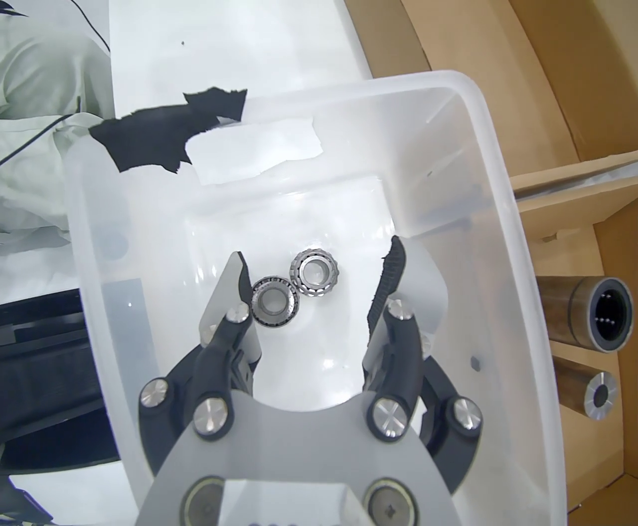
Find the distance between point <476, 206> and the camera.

Around 121 millimeters.

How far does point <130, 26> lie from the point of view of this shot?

Around 200 millimeters.

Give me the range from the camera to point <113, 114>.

Around 378 millimeters.

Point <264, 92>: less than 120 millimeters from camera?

No.

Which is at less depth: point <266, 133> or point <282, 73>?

Point <266, 133>.

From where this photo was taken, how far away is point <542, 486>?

Around 104 millimeters.

